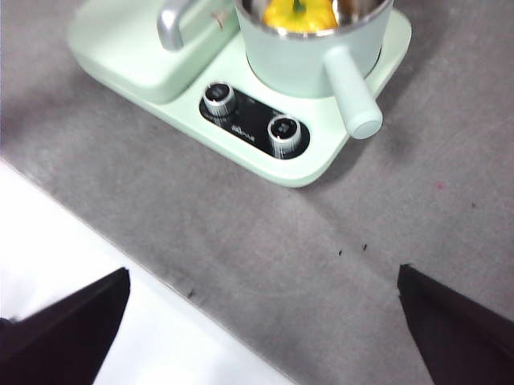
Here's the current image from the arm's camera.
**Question:** How far is the fingertip position from the steamer at pixel (309, 56)?
**Answer:** 26.6 cm

**Question:** Going 14 cm along the direction the fingers point: short of the yellow-orange pumpkin at pixel (299, 14) still? Yes or no?
**Answer:** yes

**Question:** I'd like to know the vertical offset, gripper frame, from my fingers' line to the yellow-orange pumpkin at pixel (299, 14).
**Answer:** 10.6 cm up

**Question:** I'm aiming for the yellow-orange pumpkin at pixel (299, 14): left or right from here?
**Answer:** right

